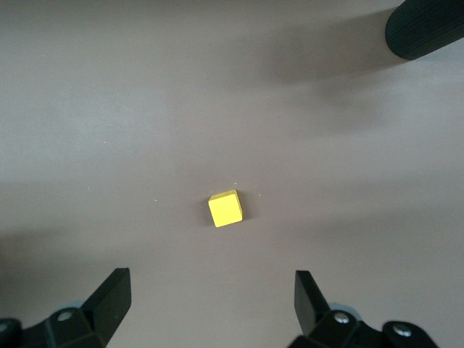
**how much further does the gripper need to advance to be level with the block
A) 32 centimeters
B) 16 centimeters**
A) 32 centimeters

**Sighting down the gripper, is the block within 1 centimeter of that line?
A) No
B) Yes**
A) No

